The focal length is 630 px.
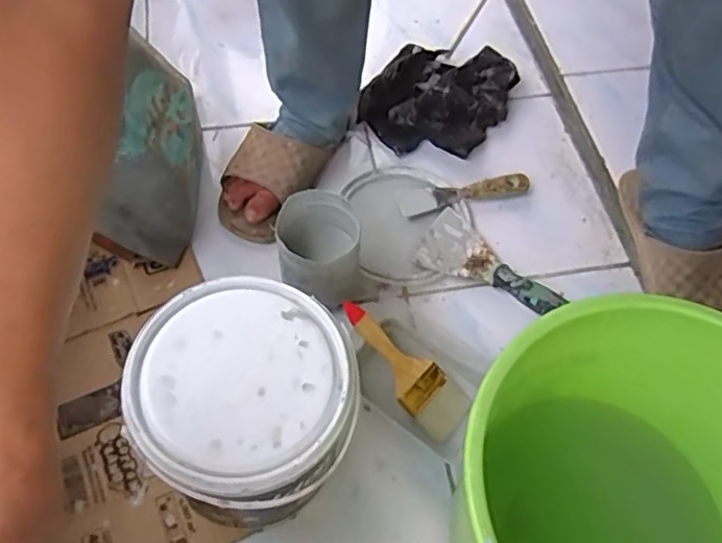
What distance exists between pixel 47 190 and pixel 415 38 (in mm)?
849

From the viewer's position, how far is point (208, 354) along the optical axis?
0.502 m

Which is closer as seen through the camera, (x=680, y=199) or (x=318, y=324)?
(x=318, y=324)

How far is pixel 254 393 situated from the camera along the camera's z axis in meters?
0.492

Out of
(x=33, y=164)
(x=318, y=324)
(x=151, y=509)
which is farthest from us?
(x=151, y=509)

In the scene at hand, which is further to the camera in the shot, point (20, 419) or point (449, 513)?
point (449, 513)

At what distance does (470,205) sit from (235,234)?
0.304m

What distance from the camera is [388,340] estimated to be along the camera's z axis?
675 mm

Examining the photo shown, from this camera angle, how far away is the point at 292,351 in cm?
50.8

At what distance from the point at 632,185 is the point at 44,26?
72.1cm

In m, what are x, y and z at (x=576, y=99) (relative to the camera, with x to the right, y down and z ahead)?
(0.308, -0.245, 0.905)

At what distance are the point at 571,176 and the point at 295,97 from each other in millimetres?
393

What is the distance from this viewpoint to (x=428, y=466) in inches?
25.75

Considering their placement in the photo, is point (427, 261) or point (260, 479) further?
point (427, 261)

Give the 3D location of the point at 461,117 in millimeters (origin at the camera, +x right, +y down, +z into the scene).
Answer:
(141, -216, 887)

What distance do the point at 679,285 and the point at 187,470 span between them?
549 mm

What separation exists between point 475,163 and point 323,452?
511 mm

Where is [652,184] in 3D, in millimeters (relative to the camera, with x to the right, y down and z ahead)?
(328, -98, 713)

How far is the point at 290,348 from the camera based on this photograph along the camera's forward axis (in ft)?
1.673

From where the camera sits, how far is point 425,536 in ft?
2.049

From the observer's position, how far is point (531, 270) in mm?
796

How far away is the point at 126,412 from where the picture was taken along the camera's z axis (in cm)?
48.2

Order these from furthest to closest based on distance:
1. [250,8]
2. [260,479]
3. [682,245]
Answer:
[250,8]
[682,245]
[260,479]
